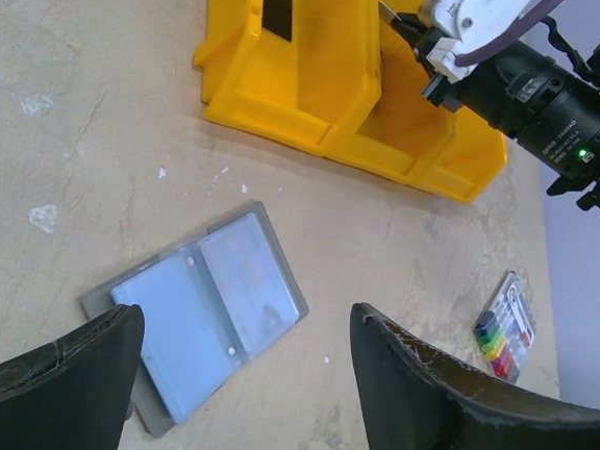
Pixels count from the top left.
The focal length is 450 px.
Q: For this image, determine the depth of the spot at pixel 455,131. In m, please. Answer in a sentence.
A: The camera's distance to the spot at pixel 455,131 comes out to 0.438 meters.
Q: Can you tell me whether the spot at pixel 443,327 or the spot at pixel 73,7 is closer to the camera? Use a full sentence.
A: Looking at the spot at pixel 443,327 and the spot at pixel 73,7, what sits nearer the lens is the spot at pixel 73,7.
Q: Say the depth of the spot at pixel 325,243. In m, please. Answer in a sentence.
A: The camera's distance to the spot at pixel 325,243 comes out to 0.411 meters.
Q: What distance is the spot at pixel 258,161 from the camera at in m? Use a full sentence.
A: The camera depth at the spot at pixel 258,161 is 0.372 meters.
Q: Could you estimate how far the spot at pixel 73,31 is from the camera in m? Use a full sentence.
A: In camera coordinates, the spot at pixel 73,31 has a depth of 0.282 meters.
